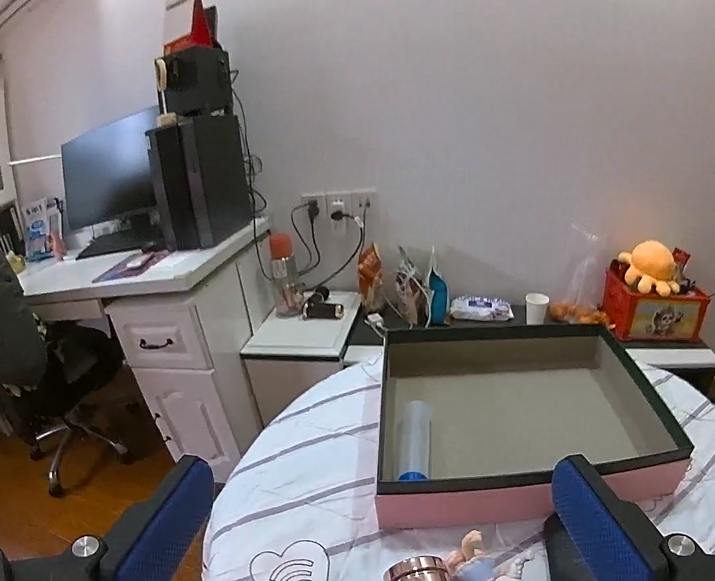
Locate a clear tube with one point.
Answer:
(414, 438)

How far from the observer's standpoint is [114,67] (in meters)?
1.237

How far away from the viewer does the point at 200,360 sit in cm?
97.9

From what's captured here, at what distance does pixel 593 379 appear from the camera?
1.428 feet

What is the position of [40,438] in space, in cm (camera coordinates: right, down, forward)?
(-139.5, 58.0, 130.5)

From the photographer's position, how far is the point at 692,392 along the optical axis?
1.240ft

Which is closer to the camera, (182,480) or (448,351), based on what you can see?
(182,480)

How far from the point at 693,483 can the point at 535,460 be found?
17.3 centimetres

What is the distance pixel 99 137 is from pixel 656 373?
5.466 ft

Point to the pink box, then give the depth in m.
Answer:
(460, 508), 0.277 m

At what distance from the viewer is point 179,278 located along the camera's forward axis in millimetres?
897

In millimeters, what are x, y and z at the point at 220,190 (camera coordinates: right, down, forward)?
(-393, -294, 1114)

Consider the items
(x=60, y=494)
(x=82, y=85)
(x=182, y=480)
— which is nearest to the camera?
(x=182, y=480)

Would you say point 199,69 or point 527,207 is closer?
point 199,69

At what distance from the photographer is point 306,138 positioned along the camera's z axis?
1.259 metres

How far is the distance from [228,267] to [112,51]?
43.51 inches

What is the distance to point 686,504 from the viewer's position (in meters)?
0.244

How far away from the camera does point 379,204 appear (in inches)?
50.93

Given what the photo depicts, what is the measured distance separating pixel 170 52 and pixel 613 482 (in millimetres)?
1336
